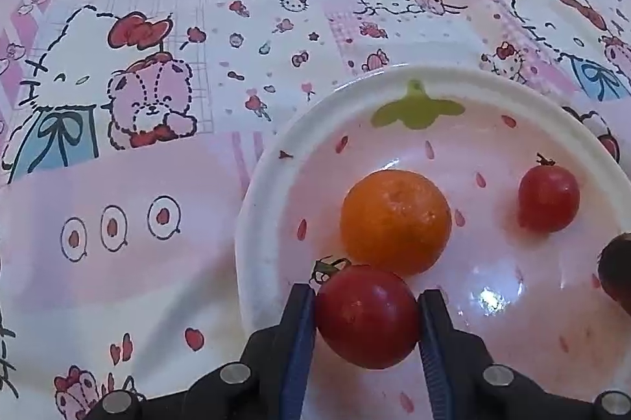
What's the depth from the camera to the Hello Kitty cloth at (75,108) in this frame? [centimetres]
It's about 15.0 cm away.

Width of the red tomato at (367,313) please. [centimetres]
About 2.9 cm, judging by the image.

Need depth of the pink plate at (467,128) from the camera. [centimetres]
The pink plate at (467,128) sits about 20.5 cm away.

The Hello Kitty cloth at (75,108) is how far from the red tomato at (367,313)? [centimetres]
That's roughly 16.2 cm.

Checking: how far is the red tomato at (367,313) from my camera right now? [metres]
It's roughly 0.110 m from the lens.

